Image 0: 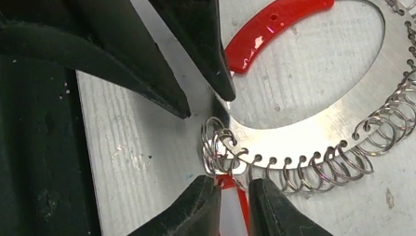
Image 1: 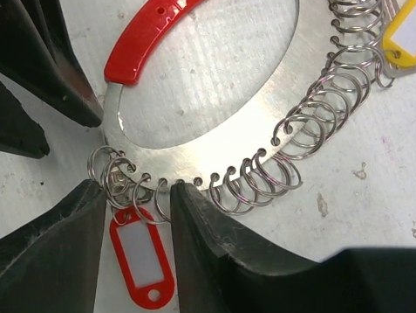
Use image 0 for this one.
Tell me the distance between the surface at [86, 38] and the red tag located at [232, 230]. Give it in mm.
Approximately 128 mm.
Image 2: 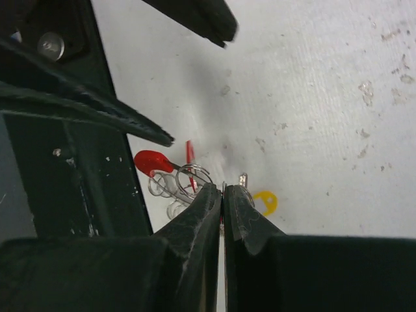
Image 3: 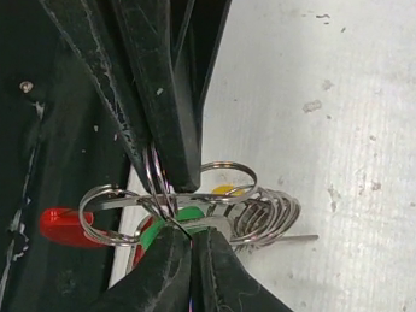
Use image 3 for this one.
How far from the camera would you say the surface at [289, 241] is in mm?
Close to 312 mm.
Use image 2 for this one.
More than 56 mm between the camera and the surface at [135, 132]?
Yes.
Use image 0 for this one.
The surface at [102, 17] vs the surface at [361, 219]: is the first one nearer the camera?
Yes.
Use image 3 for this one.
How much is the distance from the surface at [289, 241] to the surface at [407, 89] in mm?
About 120 mm apart.
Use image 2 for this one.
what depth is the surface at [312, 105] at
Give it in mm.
The camera is 241 mm from the surface at [312, 105].
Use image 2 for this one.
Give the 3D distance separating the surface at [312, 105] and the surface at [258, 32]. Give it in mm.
Straight line: 81 mm.
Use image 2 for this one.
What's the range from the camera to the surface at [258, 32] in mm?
I'd estimate 249 mm.
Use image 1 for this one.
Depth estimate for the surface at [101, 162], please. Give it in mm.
The surface at [101, 162] sits about 177 mm away.
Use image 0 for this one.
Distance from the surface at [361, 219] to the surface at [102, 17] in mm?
The distance is about 163 mm.
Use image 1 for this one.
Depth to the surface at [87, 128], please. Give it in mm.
177 mm from the camera.
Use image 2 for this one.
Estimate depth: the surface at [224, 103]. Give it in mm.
That's 262 mm.
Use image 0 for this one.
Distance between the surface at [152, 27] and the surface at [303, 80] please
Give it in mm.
Around 91 mm, point to point.
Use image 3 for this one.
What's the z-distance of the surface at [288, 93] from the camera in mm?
The surface at [288, 93] sits about 335 mm away.
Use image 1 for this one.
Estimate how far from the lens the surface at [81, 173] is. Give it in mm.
176 mm from the camera.
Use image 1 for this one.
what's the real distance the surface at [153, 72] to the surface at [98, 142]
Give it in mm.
Close to 43 mm.
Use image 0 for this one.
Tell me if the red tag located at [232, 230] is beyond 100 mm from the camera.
Yes.
